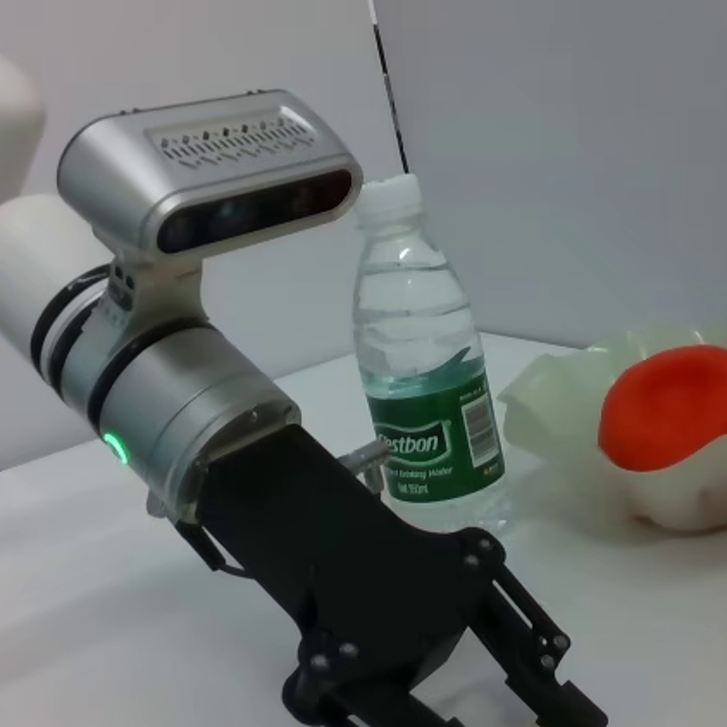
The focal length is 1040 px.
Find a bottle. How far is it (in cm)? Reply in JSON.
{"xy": [419, 345], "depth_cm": 47.8}
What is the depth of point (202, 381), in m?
0.34
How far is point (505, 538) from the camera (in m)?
0.51
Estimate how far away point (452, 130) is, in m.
0.88
